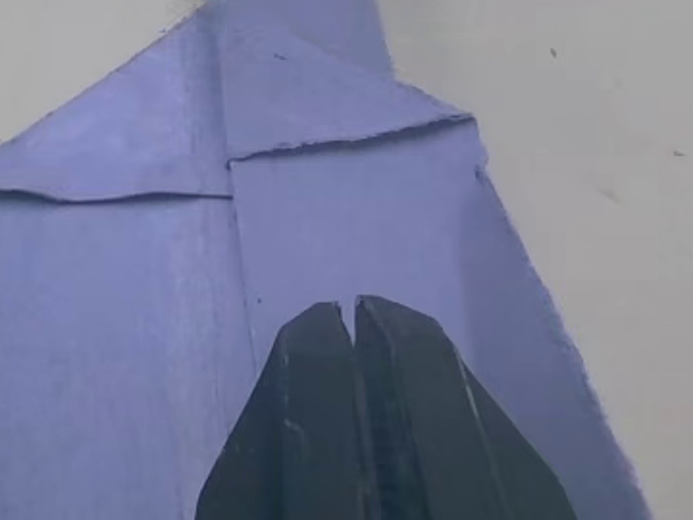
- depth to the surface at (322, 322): 0.085 m
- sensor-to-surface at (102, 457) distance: 0.093 m
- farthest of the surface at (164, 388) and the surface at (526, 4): the surface at (526, 4)
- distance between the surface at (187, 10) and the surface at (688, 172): 0.094 m
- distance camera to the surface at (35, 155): 0.115 m
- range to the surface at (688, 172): 0.133 m
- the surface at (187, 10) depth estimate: 0.138 m
